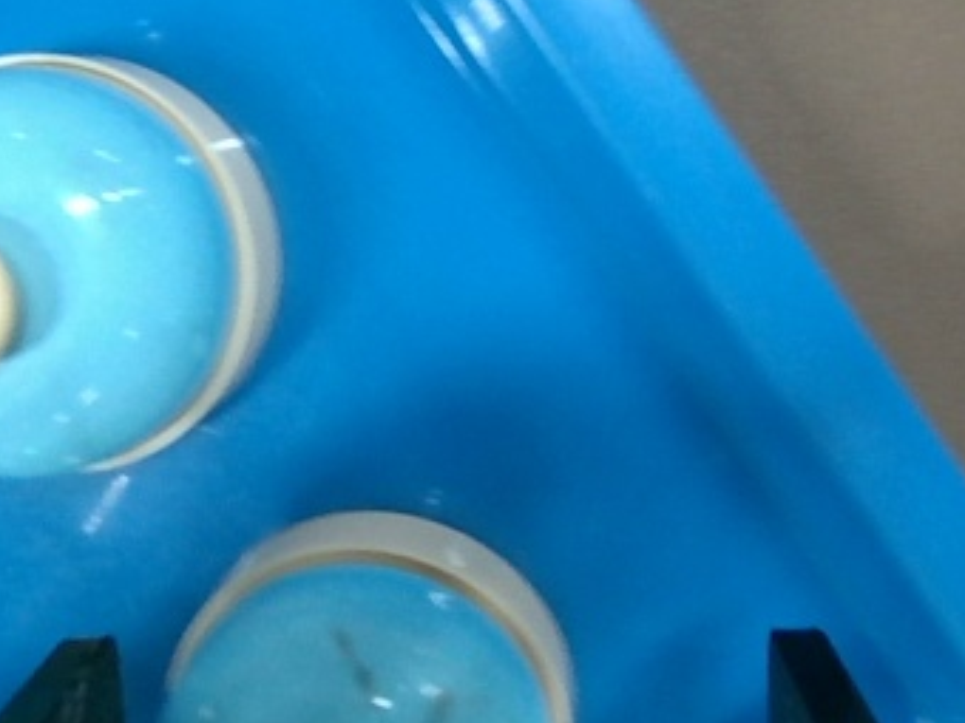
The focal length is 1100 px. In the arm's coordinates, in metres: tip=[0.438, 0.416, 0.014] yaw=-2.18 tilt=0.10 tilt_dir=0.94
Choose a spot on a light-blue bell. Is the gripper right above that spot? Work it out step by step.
Light-blue bell: at (364, 721)
Going straight down, the gripper lands at: (444, 653)
Gap right in the picture ~ -0.007 m
Gap up in the picture ~ 0.001 m
Picture right, in the arm's axes = (cos(yaw), sin(yaw)) = (cos(-2.18), sin(-2.18)) = (-0.572, -0.820)
Picture up, in the arm's axes = (-sin(yaw), cos(yaw)) = (0.820, -0.572)
Move = gap right * picture right + gap up * picture up = -0.007 * (-0.572, -0.820) + 0.001 * (0.820, -0.572) = (0.005, 0.005) m
Target = tip + move = (0.438, 0.416) + (0.005, 0.005) = (0.443, 0.421) m
Length of the move = sqrt(0.005**2 + 0.005**2) = 0.007 m
Lined up (within 0.02 m)? 0.007 < 0.02, so yes
